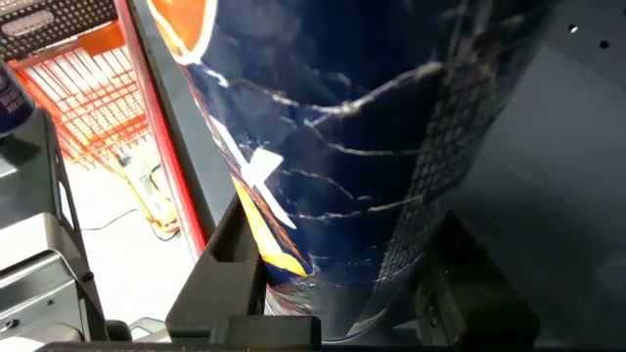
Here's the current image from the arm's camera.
- Quick one: depth of pixel 220,198? Measure in metres.
- 0.207 m
- Compare the depth of pixel 67,241 and pixel 575,148; which is closer to the camera?
- Pixel 575,148
- Find the real distance, not the image one, between pixel 42,291 and pixel 117,37. Measure in metres.
- 0.478 m
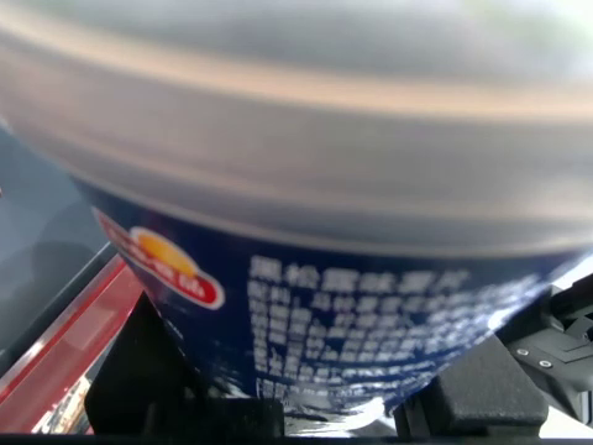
- Quick one: depth of the red shelf lip at 58,352? Measure in metres.
- 0.208 m
- Compare the depth of pixel 8,270 and pixel 539,368; which is closer to the camera?
- Pixel 8,270
- Find the real distance, not the image one, between the red shelf lip at 58,352 and pixel 77,351. Measure in metres.
- 0.015 m
